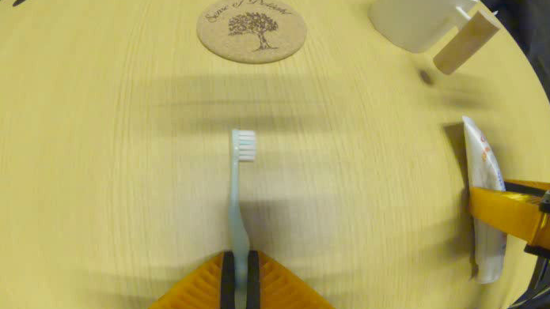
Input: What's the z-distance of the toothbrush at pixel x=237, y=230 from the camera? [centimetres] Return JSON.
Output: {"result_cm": 16.3}
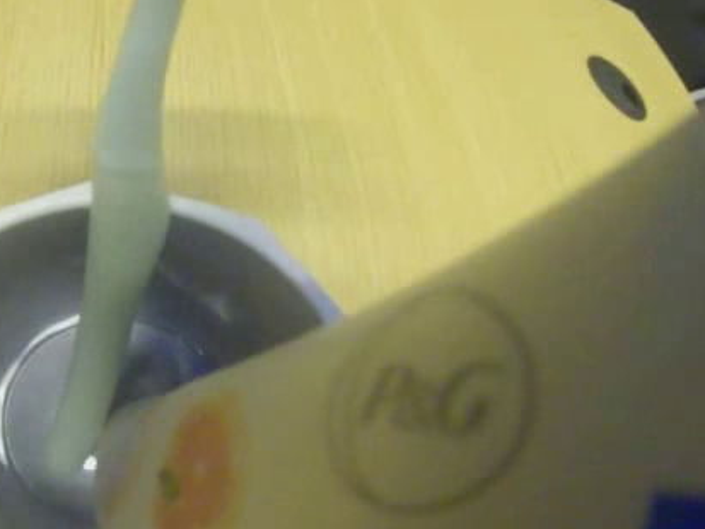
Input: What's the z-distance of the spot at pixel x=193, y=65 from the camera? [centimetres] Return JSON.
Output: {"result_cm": 20.4}
